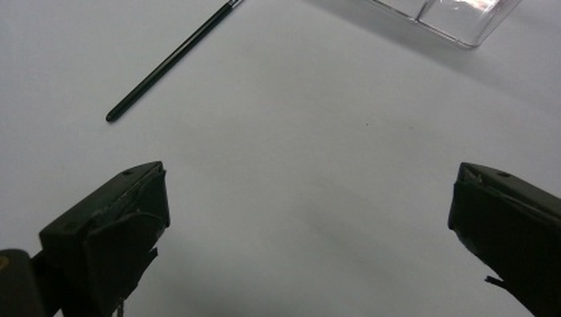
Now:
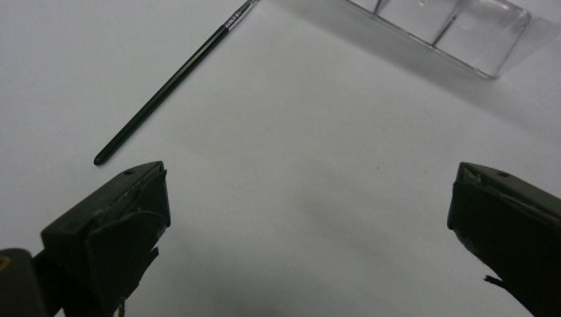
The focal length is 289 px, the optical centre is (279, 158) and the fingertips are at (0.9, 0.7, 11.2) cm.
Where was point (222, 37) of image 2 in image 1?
[225, 14]
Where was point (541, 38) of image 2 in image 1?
[512, 11]
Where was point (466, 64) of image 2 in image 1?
[448, 35]
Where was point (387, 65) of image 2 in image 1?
[375, 37]
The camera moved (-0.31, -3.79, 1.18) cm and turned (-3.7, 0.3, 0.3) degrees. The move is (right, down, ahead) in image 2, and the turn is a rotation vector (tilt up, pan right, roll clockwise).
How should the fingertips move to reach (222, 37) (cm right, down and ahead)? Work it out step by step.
Same point in image 1: (225, 14)
Lens distortion: small
With the camera's turn undone = (225, 14) rotated by (3.7, -0.3, -0.3) degrees = (221, -10)
Disparity in y = -10 − 37 = -47 px
Pixels from centre = -10 − 158 = -168 px
Depth = (focal length × move down − pixels from centre × move ahead) ÷ disparity = (289 × (-3.79) − (-168) × 1.18) ÷ (-47) = (-1095.31 − (-198.24)) ÷ (-47) = -897.07 ÷ (-47) = 19.1 cm
Right of the camera = (x − centre x) × depth ÷ focal length = (222 − 279) × 19.1 ÷ 289 = -3.8 cm
Down from the camera = (y − centre y) × depth ÷ focal length = (37 − 158) × 19.1 ÷ 289 = -8.0 cm
From the fingertips = (right, down, depth) − fingertips = (-3.8, -8.0, 19.1) − (0.9, 0.7, 11.2) = (-4.7, -8.7, 7.9) cm
Is that point where the fingertips would close? no
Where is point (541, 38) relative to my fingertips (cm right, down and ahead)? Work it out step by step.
Same point in image 1: (512, 11)
Lens distortion: small
With the camera's turn undone = (512, 11) rotated by (3.7, -0.3, -0.3) degrees = (517, -14)
Disparity in y = -14 − 38 = -52 px
Pixels from centre = -14 − 158 = -172 px
Depth = (focal length × move down − pixels from centre × move ahead) ÷ disparity = (289 × (-3.79) − (-172) × 1.18) ÷ (-52) = (-1095.31 − (-202.96)) ÷ (-52) = -892.35 ÷ (-52) = 17.2 cm
Right of the camera = (x − centre x) × depth ÷ focal length = (541 − 279) × 17.2 ÷ 289 = 15.6 cm
Down from the camera = (y − centre y) × depth ÷ focal length = (38 − 158) × 17.2 ÷ 289 = -7.1 cm
From the fingertips = (right, down, depth) − fingertips = (15.6, -7.1, 17.2) − (0.9, 0.7, 11.2) = (14.7, -7.8, 6.0) cm
Is that point where the fingertips would close? no
